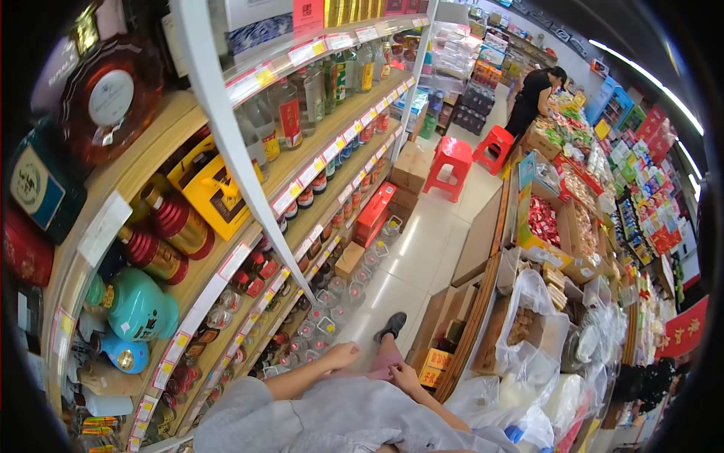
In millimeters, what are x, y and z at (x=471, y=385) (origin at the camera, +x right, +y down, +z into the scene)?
(427, 589, 676)

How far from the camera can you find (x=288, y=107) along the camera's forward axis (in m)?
0.454

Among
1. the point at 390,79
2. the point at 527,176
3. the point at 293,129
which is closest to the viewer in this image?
the point at 293,129

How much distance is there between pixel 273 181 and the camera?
1.708 ft

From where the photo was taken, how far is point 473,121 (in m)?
2.431

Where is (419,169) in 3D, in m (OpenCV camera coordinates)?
(0.363, -0.383, 1.360)

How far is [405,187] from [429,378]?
112.2 cm

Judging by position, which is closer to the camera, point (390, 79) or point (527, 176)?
point (390, 79)

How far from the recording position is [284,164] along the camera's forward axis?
551mm

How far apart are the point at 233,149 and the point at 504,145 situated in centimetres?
251.9

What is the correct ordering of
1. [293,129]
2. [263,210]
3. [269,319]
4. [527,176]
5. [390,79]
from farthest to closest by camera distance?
[527,176] > [269,319] > [390,79] > [293,129] > [263,210]

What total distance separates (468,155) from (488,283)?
129.0 cm

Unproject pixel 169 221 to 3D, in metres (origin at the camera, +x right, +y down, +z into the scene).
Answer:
(-0.320, -0.018, 0.296)

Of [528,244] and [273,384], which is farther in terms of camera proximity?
[528,244]

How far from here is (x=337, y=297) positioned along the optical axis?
152.8 cm

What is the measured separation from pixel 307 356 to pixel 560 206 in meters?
1.794

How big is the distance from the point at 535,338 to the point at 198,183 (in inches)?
50.90

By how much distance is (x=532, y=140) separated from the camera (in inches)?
66.90

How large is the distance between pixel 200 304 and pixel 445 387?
0.967 meters

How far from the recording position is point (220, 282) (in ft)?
1.369

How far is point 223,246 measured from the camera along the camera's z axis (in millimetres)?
435

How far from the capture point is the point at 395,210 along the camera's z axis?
1.680 m
